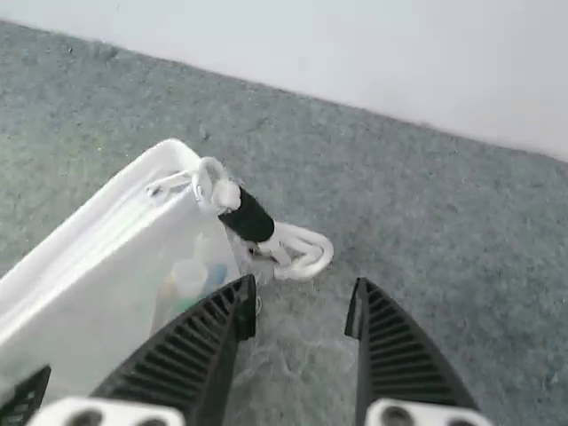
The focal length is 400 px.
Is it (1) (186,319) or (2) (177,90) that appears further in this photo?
(2) (177,90)

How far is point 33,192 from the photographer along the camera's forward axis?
417mm

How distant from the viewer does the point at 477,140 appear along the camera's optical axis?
433mm

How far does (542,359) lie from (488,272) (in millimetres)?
77

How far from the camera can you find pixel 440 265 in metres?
0.356

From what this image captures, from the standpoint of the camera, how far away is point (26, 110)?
1.570 feet

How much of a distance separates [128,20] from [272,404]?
0.438 meters

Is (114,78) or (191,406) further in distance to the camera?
(114,78)

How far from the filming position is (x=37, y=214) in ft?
1.323

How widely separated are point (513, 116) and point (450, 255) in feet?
0.522

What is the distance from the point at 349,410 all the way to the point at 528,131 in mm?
320

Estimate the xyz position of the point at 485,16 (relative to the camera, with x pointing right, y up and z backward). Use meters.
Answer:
(0.161, 0.164, -0.333)

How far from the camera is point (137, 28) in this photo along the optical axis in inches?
18.60

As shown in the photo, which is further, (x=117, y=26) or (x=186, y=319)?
(x=117, y=26)

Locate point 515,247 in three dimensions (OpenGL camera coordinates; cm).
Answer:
(20.0, -3.0, -36.1)

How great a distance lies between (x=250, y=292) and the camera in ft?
0.400

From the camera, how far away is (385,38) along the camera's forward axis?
37.6cm
